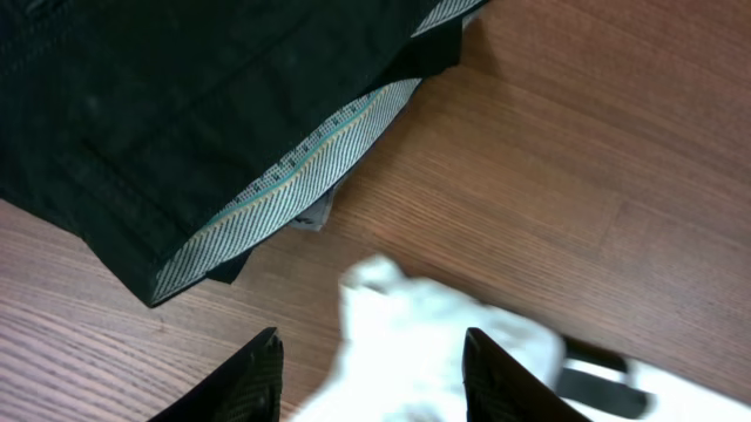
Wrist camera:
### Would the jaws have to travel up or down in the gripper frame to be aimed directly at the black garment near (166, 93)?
Move up.

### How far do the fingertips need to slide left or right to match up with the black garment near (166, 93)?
Just about 7.7 centimeters to the left.

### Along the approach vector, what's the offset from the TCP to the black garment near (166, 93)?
Estimated 7.4 centimeters.

